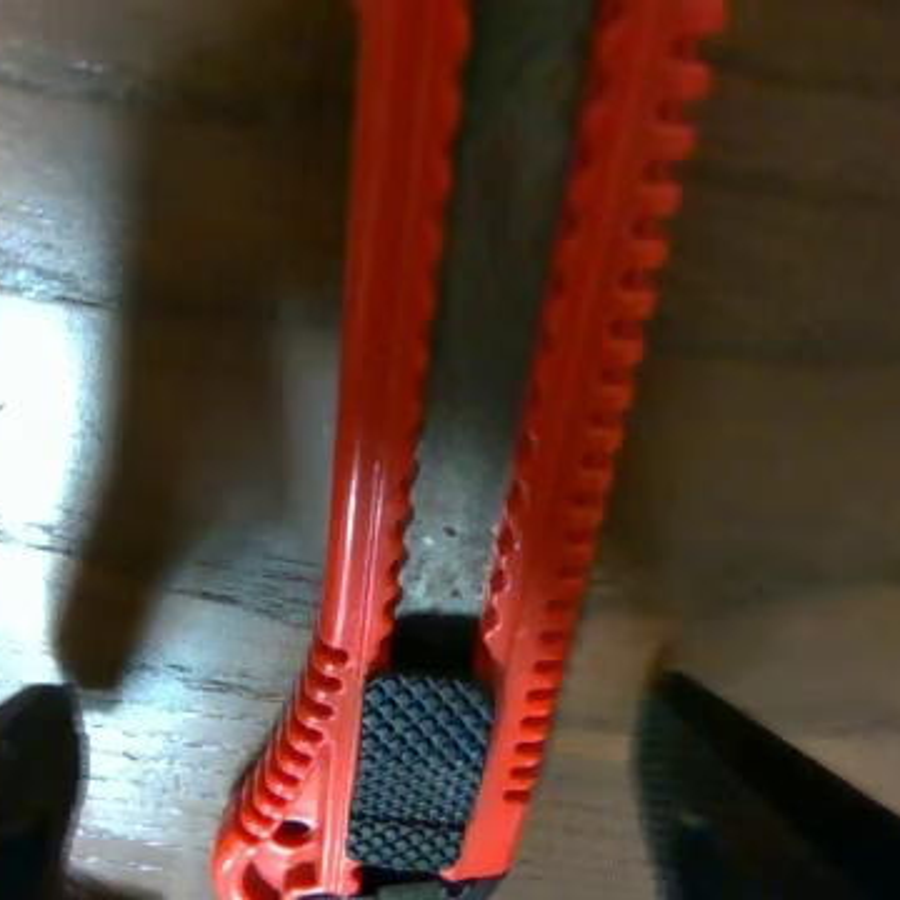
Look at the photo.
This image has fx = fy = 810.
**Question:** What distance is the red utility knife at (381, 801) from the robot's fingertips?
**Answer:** Roughly 7 millimeters.

